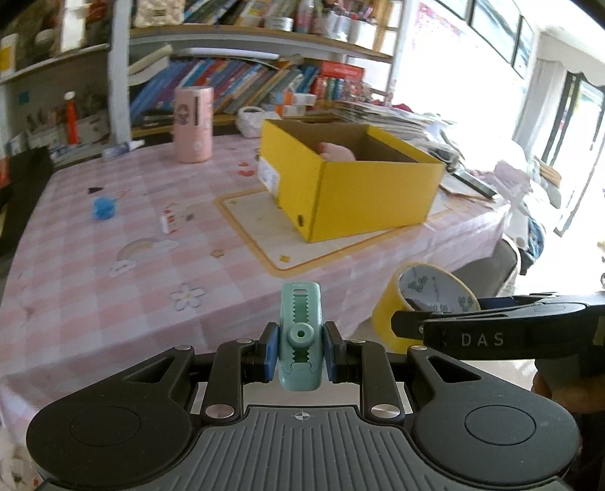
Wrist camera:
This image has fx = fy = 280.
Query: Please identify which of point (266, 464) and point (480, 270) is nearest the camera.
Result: point (266, 464)
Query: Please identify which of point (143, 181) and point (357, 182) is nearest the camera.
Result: point (357, 182)
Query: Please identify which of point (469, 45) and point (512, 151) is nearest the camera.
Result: point (469, 45)
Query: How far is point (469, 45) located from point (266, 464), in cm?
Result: 235.8 centimetres
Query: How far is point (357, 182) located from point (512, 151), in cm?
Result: 308.1 centimetres
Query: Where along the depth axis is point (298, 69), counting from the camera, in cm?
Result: 80.1 centimetres
